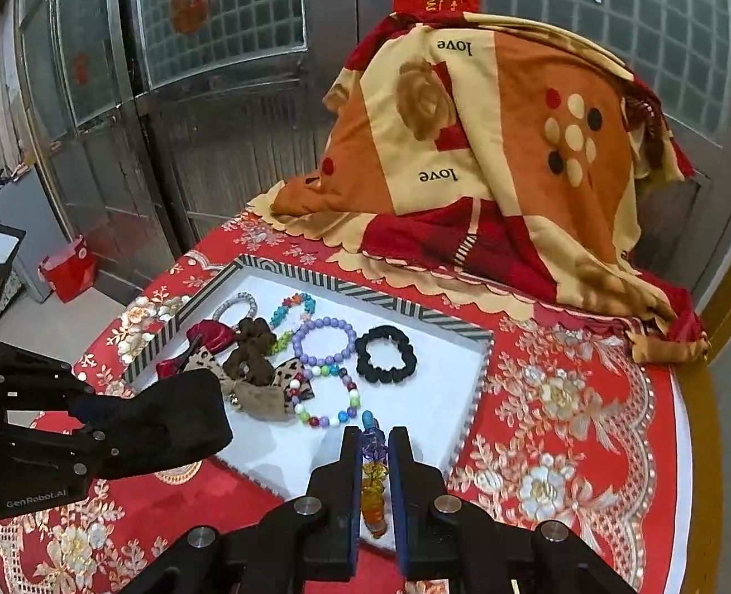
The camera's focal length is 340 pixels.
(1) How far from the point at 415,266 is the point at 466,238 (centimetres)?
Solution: 8.8 centimetres.
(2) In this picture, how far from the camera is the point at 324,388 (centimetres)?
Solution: 32.5 centimetres.
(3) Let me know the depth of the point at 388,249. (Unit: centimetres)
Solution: 47.7 centimetres.
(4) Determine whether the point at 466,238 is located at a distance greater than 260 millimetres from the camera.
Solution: Yes.
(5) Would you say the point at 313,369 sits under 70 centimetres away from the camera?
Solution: Yes.
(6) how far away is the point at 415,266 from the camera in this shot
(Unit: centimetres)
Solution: 46.2 centimetres.
